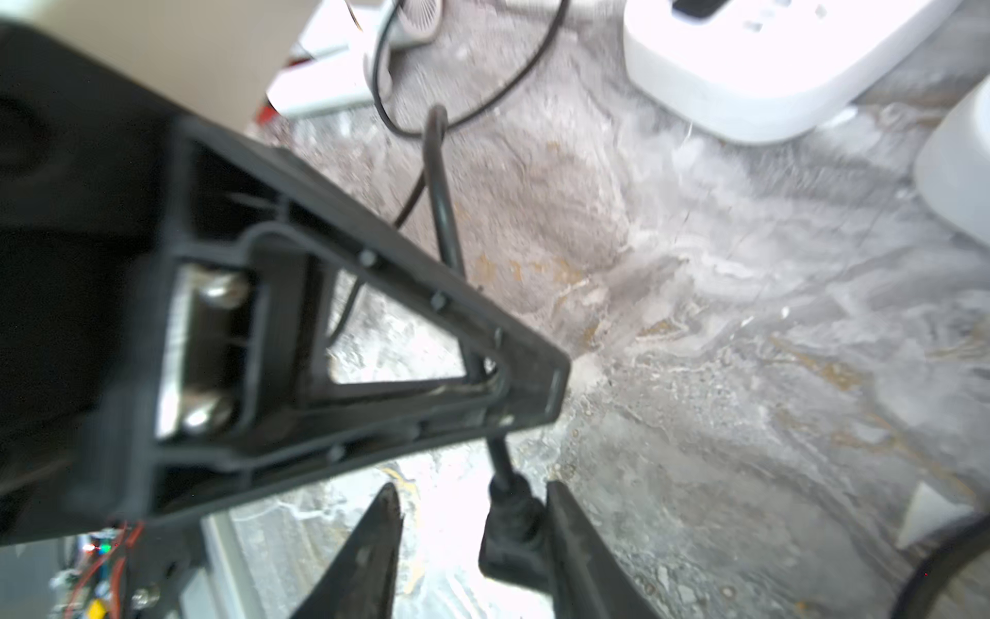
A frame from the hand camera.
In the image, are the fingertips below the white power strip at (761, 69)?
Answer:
Yes.
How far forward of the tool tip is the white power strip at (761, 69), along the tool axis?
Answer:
Approx. 8.7 cm.
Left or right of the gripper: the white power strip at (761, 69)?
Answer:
It's right for the white power strip at (761, 69).
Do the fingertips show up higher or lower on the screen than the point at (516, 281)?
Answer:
The fingertips are lower in the picture.
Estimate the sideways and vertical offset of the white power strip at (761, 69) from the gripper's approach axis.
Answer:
Move 10.4 cm to the right and 10.3 cm up.
